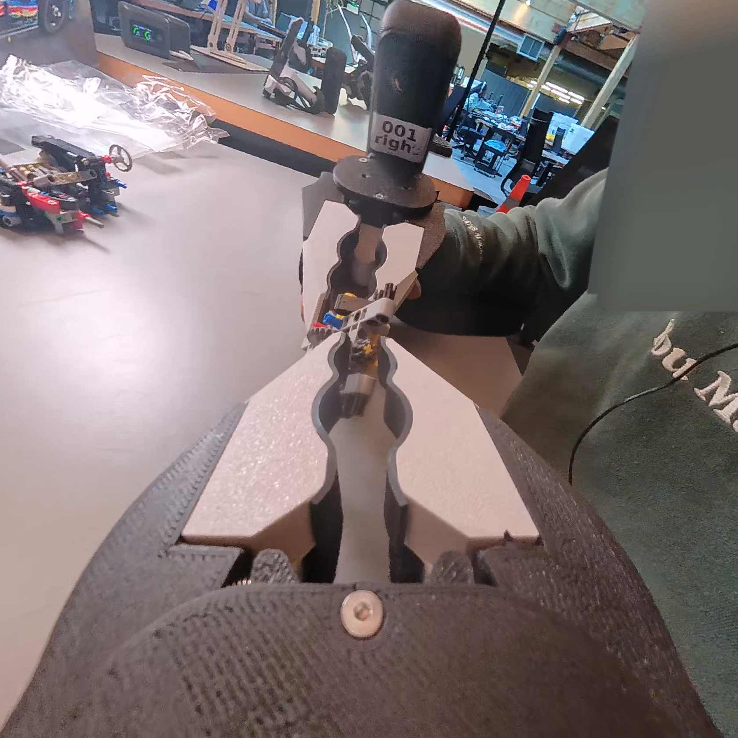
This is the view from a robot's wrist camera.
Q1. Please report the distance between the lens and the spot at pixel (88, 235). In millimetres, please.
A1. Looking through the camera, the spot at pixel (88, 235) is about 306 millimetres away.

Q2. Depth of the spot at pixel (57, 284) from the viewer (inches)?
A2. The camera sees the spot at pixel (57, 284) at a depth of 9.9 inches.

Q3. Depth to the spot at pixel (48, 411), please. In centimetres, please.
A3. From the lens, the spot at pixel (48, 411) is about 18.4 centimetres away.

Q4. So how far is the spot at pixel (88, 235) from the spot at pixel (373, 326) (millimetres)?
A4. The actual distance between the spot at pixel (88, 235) and the spot at pixel (373, 326) is close to 313 millimetres.

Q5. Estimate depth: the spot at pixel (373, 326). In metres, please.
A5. Relative to the camera, the spot at pixel (373, 326) sits at a depth of 0.144 metres.

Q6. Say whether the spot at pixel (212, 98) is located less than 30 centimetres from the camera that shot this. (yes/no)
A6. No

